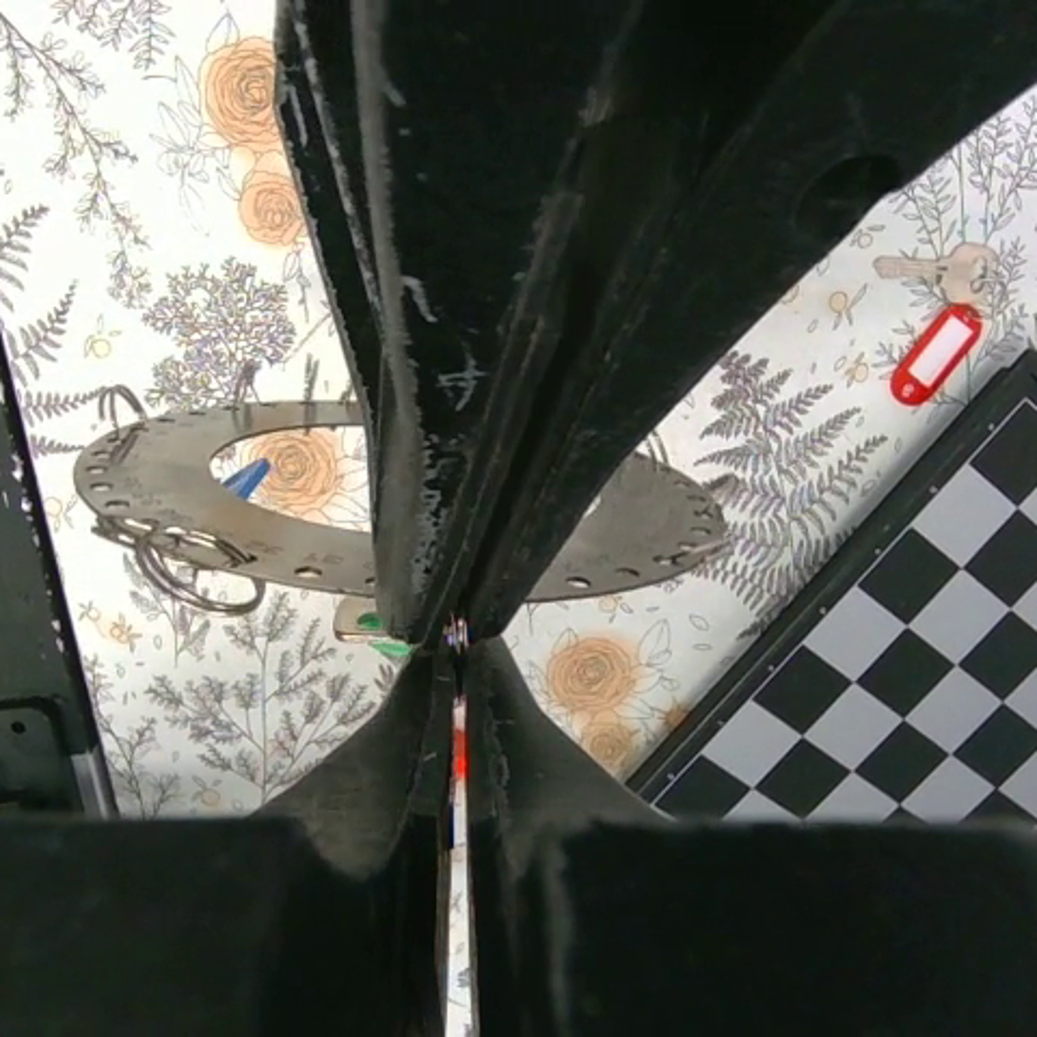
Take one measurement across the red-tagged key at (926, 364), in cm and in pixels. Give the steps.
Physical size: about 4.8 cm
Edges: (897, 400), (971, 310)
Size in the image = sqrt((971 - 897)^2 + (400 - 310)^2) = 117 px
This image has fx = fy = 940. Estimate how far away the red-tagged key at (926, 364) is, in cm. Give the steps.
Depth = focal length * physical size / size in the image = 940 * 4.8 / 117 = 38.6 cm
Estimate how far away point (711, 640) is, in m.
0.450
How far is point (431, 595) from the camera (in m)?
0.118
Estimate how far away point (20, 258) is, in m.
0.365
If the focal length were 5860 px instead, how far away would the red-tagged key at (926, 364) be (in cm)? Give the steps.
Depth = focal length * physical size / size in the image = 5860 * 4.8 / 117 = 240.4 cm
